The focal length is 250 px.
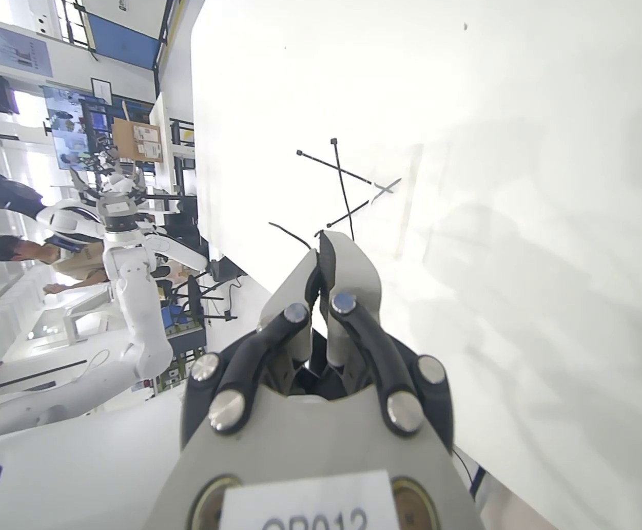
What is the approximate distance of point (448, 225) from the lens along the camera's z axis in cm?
16.6

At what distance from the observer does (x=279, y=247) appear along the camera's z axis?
36.7cm

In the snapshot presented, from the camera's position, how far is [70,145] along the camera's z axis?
397.1 centimetres

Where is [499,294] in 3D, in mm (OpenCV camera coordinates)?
(115, 18, 148)

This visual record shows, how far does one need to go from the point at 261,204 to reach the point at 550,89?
0.363 meters

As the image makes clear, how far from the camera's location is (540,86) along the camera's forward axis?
118mm

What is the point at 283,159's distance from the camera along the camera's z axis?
1.079 feet

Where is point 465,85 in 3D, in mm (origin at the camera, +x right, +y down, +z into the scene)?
(96, -119, 145)

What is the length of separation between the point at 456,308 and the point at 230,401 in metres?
0.164

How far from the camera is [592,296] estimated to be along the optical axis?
0.117 meters

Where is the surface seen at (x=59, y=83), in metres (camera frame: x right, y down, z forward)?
(-4.458, -3.100, 3.760)

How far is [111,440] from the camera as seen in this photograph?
1.270 ft

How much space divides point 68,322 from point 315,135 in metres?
5.934

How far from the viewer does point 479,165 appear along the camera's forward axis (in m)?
0.146

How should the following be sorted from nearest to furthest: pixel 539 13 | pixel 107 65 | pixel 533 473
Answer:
pixel 539 13 → pixel 533 473 → pixel 107 65

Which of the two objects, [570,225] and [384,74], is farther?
[384,74]

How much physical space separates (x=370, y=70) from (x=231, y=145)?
37.2 cm

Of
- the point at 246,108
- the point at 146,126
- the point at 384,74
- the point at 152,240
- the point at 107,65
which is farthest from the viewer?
the point at 107,65

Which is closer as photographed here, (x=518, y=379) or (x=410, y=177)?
(x=518, y=379)

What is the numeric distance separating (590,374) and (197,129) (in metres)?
0.887

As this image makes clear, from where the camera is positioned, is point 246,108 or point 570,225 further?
point 246,108

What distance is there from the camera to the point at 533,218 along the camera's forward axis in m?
0.130

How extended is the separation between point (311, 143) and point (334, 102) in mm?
52
